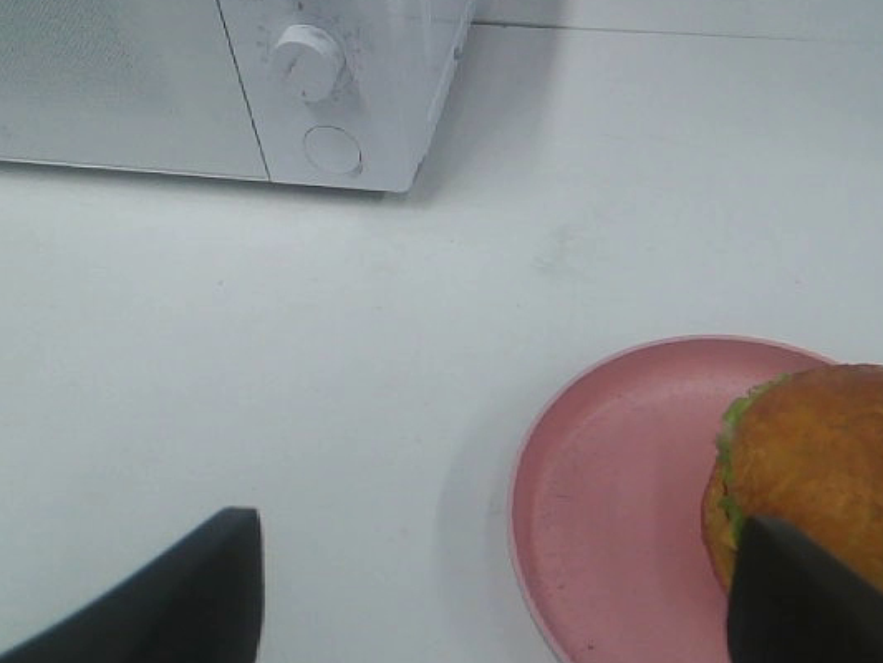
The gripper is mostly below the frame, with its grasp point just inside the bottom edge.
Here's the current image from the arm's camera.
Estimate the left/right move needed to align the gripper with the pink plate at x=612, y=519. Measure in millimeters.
50 mm to the right
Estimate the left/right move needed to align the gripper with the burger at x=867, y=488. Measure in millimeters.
112 mm to the right
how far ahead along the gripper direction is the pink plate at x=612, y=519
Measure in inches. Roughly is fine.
Approx. 9 in
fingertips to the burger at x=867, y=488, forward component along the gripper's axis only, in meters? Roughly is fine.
Approx. 0.13 m
